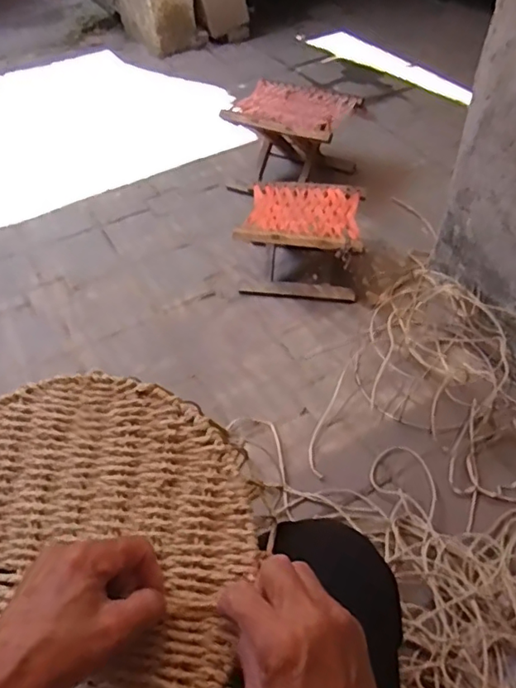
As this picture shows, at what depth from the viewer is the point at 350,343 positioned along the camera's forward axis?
1.233 m

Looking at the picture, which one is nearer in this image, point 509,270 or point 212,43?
point 509,270

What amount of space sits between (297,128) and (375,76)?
1.127 meters

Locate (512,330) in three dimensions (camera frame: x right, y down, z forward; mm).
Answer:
(568, -30, 1220)

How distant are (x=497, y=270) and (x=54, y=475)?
107.5 centimetres

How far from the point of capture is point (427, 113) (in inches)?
78.47

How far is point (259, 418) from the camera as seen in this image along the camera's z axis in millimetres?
1110

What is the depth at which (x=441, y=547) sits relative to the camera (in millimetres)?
901

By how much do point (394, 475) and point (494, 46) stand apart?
2.611 feet

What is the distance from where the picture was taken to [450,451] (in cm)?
102.9

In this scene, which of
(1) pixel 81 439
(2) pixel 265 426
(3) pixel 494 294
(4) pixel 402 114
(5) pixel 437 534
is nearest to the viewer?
(1) pixel 81 439

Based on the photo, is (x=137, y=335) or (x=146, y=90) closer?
(x=137, y=335)

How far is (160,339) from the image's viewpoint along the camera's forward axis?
1.275 meters

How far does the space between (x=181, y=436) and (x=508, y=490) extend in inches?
32.41

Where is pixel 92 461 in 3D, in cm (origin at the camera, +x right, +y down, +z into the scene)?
(-13.0, 9.2, 42.8)

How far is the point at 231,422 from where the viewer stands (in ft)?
3.599

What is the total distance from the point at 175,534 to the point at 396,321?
94.9 cm

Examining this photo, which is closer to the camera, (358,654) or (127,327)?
(358,654)

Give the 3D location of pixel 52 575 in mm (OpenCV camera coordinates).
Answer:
(-120, 135, 320)

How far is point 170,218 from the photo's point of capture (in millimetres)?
1570

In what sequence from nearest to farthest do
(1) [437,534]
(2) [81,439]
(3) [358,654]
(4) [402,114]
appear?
(3) [358,654], (2) [81,439], (1) [437,534], (4) [402,114]

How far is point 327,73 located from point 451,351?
169.6 cm

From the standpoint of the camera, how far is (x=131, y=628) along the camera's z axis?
0.317 metres
